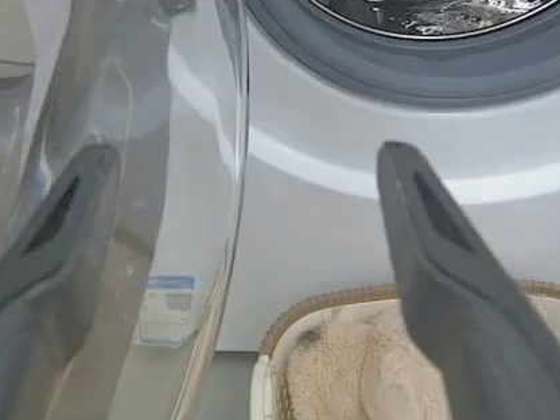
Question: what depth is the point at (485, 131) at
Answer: 50.5 centimeters

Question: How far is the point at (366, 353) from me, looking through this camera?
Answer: 55.1 centimeters

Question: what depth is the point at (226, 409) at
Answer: 68.3 centimeters

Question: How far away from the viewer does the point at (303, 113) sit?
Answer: 50.3 centimeters

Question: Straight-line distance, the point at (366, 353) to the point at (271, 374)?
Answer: 7.9 centimeters

